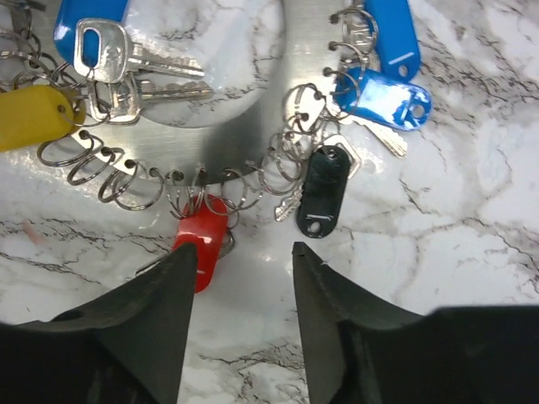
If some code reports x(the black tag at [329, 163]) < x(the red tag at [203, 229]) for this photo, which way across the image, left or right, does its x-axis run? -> left
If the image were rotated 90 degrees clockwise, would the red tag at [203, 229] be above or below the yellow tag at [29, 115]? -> below
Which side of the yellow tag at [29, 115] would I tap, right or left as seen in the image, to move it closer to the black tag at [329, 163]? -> left
